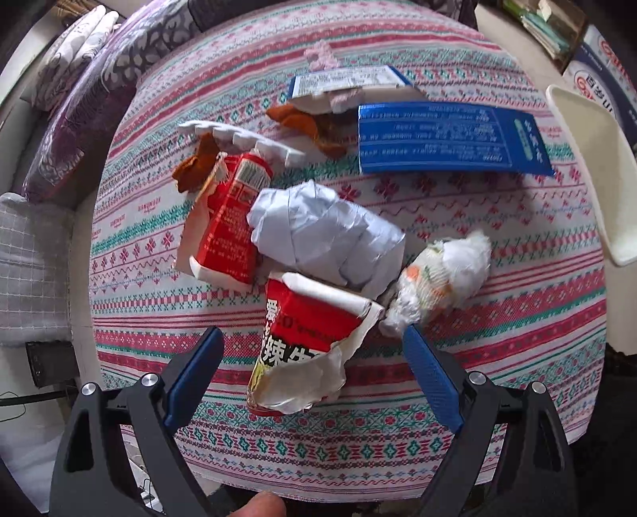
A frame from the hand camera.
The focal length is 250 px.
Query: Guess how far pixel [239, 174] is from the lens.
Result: 14.2 cm
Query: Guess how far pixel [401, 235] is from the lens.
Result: 13.3 cm
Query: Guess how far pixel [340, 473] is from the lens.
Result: 14.1 cm
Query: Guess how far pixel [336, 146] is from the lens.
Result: 15.8 cm
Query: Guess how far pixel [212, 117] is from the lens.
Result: 20.8 cm
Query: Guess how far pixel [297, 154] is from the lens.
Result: 15.9 cm
